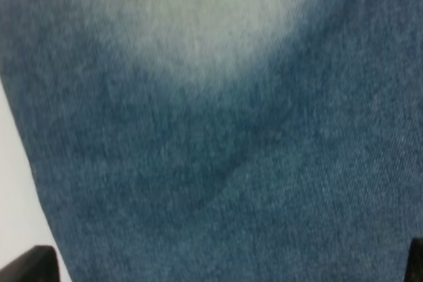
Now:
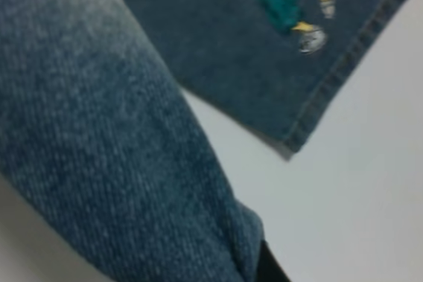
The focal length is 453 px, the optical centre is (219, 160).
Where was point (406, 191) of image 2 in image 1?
out of view
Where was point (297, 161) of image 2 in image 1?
out of view
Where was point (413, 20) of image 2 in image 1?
out of view
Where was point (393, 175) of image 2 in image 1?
out of view
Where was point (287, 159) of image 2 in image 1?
out of view
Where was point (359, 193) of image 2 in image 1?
out of view
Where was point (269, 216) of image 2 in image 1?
out of view
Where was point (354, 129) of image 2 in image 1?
out of view
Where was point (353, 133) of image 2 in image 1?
out of view
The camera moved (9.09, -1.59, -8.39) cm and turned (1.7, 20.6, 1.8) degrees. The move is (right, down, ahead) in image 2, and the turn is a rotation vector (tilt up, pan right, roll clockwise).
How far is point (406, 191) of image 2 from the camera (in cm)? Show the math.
Same point in image 1: out of view, so can't triangulate
Depth ≈ 42.3 cm
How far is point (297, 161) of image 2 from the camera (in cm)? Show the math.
Same point in image 1: out of view, so can't triangulate
Depth ≈ 36.0 cm
